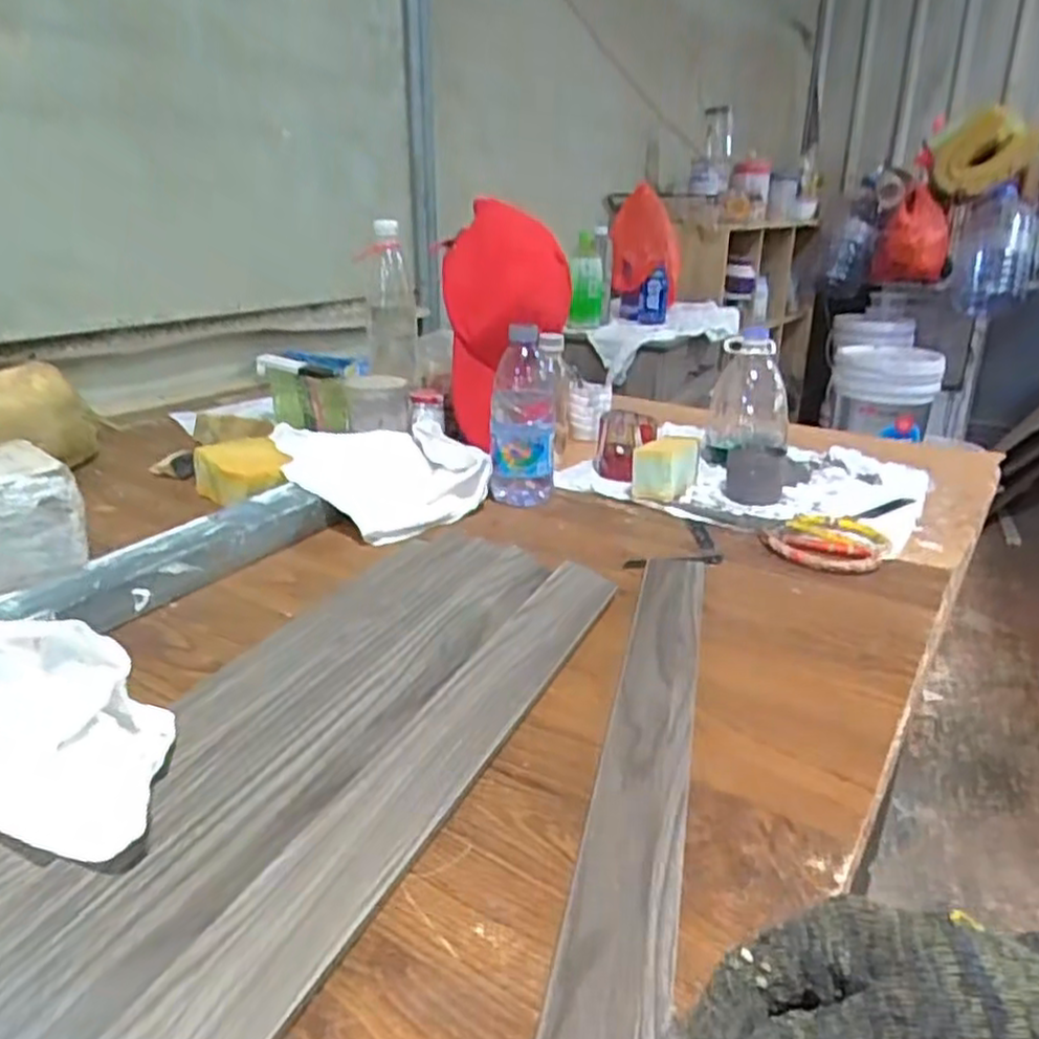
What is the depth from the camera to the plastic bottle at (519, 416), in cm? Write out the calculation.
Edges: (523, 325), (523, 507)
Real span across the line of sight ≈ 20.2 cm
Apparent span = 507 − 325 = 182 px
Focal length ≈ 780 px
Distance from the camera = focal length × real span ÷ apparent span = 780 × 20.2 ÷ 182 = 86.6 cm
